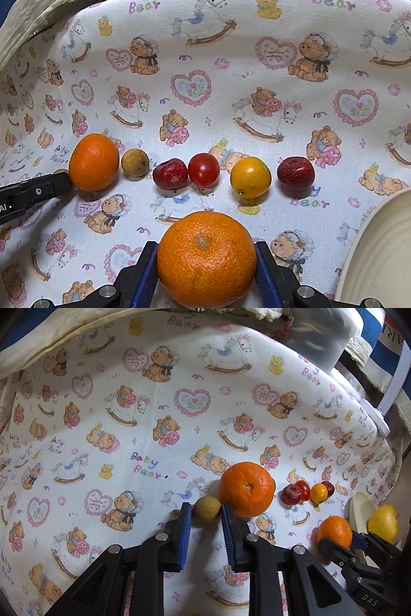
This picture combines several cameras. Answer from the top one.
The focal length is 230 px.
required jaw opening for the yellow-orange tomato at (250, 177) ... 0.027 m.
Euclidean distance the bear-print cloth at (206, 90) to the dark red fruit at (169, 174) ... 0.075 m.
